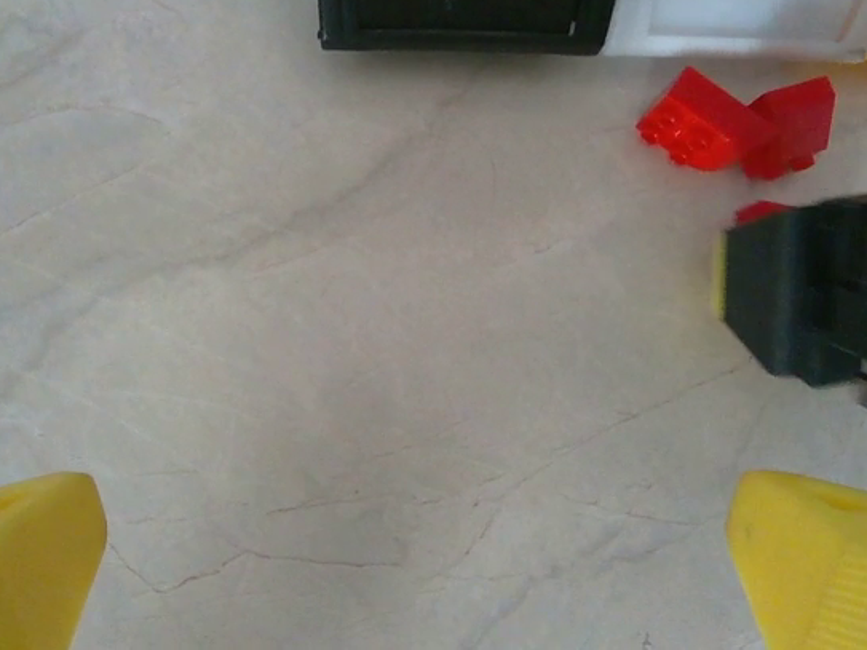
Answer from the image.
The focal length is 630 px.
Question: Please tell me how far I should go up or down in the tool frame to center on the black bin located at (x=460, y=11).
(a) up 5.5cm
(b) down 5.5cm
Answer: (a) up 5.5cm

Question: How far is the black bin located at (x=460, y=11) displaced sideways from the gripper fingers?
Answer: right 2.0cm

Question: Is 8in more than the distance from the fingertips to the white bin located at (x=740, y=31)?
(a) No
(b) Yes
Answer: (a) No

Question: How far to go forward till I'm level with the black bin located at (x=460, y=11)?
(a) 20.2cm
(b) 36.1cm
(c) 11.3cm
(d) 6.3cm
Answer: (a) 20.2cm

